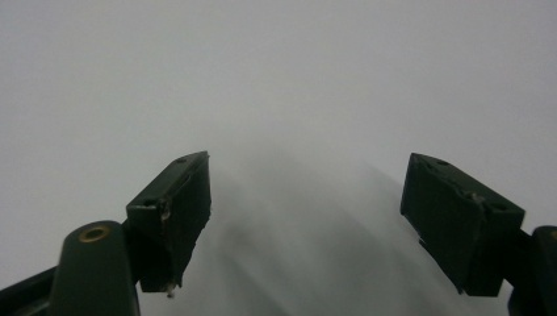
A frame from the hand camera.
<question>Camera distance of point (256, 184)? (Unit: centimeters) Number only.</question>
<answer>13.6</answer>
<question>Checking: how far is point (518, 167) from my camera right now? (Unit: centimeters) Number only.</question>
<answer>14.4</answer>
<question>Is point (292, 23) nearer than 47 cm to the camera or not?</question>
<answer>Yes</answer>
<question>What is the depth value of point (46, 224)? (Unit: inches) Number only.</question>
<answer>4.7</answer>
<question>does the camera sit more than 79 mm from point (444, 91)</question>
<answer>Yes</answer>
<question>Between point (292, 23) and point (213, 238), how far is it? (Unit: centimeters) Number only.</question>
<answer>15.6</answer>
